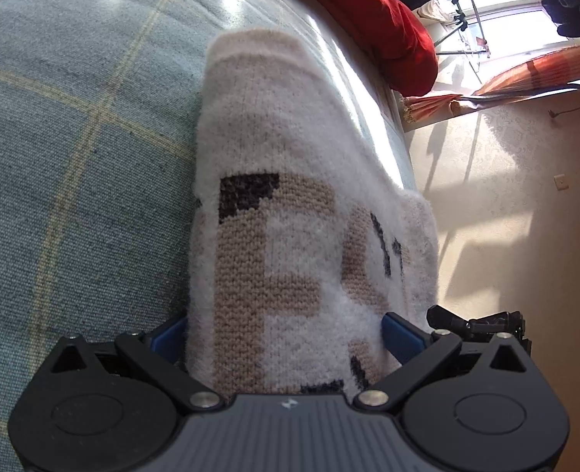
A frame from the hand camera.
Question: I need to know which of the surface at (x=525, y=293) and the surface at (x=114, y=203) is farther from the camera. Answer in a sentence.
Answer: Of the surface at (x=525, y=293) and the surface at (x=114, y=203), the more remote from the camera is the surface at (x=525, y=293).

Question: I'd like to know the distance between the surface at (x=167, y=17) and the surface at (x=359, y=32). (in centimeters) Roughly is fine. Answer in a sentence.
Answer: The surface at (x=167, y=17) and the surface at (x=359, y=32) sit about 60 centimeters from each other.

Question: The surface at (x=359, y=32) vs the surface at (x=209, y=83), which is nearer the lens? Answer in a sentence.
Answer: Of the surface at (x=359, y=32) and the surface at (x=209, y=83), the camera is closer to the surface at (x=209, y=83).

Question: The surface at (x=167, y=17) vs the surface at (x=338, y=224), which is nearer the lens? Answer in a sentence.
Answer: Comparing how far the surface at (x=167, y=17) and the surface at (x=338, y=224) are from the camera, the nearer is the surface at (x=338, y=224).

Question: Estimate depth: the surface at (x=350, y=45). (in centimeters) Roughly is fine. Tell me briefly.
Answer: The surface at (x=350, y=45) sits 59 centimeters from the camera.

